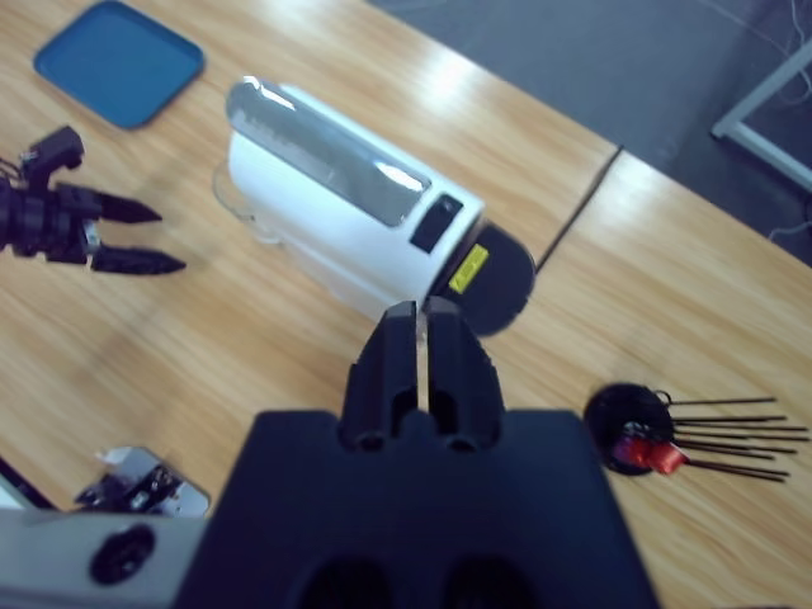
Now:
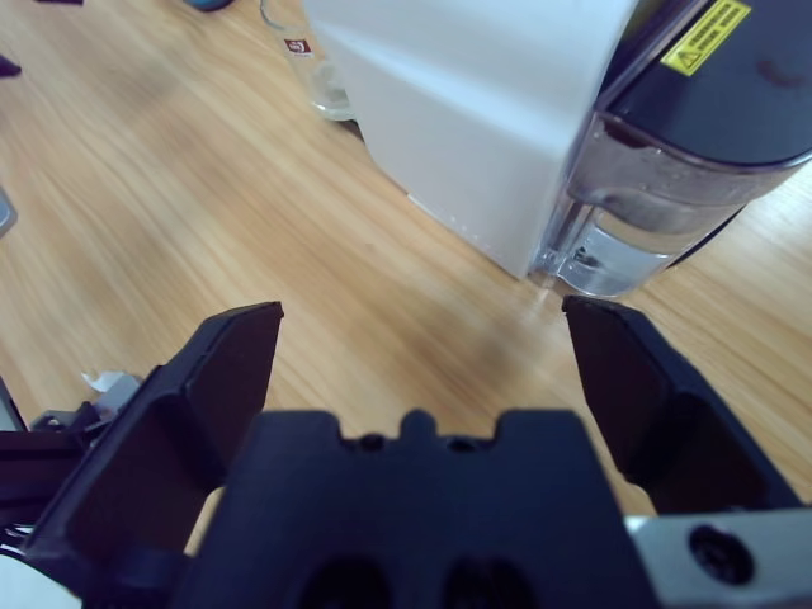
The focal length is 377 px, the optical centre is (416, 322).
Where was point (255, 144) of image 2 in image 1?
[201, 254]
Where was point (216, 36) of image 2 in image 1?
[141, 154]
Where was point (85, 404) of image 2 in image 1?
[107, 476]
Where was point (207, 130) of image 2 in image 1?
[155, 243]
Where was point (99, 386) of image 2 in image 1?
[111, 459]
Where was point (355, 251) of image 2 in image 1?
[296, 334]
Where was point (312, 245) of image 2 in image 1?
[263, 333]
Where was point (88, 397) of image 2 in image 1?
[104, 470]
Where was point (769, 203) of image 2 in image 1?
[542, 281]
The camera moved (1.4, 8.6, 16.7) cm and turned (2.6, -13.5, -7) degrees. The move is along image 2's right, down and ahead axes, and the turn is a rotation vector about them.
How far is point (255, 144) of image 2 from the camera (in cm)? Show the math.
Match in image 1: (201, 254)
Lens distortion: small
Without the rotation = (201, 254) rotated by (-2.6, 13.5, 7) degrees = (315, 259)
Disparity in y = 259 - 144 = 115 px
Pixels from centre = 259 - 322 = -63 px
Depth = (focal length × move down - pixels from centre × move ahead) / disparity = (377 × 8.6 - (-63) × 16.7) / 115 = (3242.2 - (-1052.1)) / 115 = 4294.3 / 115 = 37.3 cm
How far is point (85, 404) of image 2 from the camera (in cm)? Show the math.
Match in image 1: (107, 476)
Lens distortion: small
Without the rotation = (107, 476) rotated by (-2.6, 13.5, 7) degrees = (216, 443)
Disparity in x = 216 - 85 = 131 px
Pixels from centre = 216 - 416 = -200 px
Depth = (focal length × move right - pixels from centre × move ahead) / disparity = (377 × 1.4 - (-200) × 16.7) / 131 = (527.8 - (-3340)) / 131 = 3867.8 / 131 = 29.5 cm
